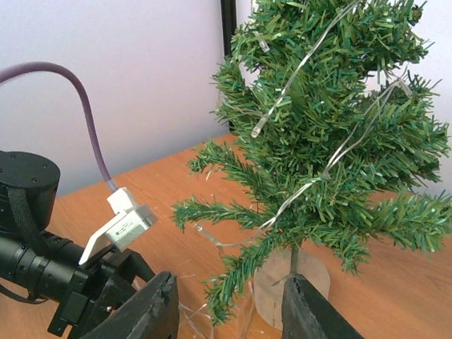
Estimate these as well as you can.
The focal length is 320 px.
From the wrist camera, does the tree seen at (x=326, y=102) show up left or right of the gripper?
Right.

What forward distance along the gripper's pointing direction separates the fingertips from the tree seen at (x=326, y=102)? Roughly is fine.
6 inches.

